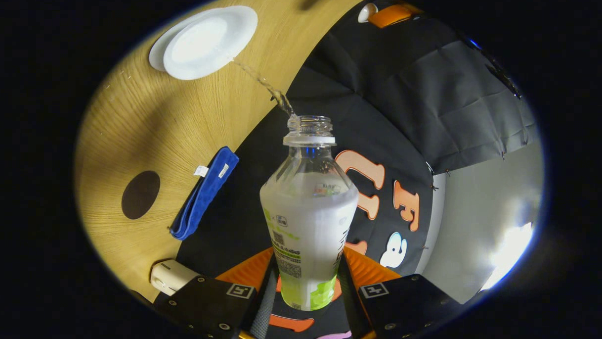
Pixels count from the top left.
For the point at <400, 172> versus the point at <253, 120>, the deeper object is the point at <400, 172>.
The camera sees the point at <255, 220> at a depth of 46.6cm.
The point at <288, 237> lies at a distance from the point at <400, 172> of about 93.0cm.
In this image, the depth of the point at <376, 217> is roughly 62.3cm.
Along the camera's viewing axis, the point at <313, 217> is 6.9cm out.
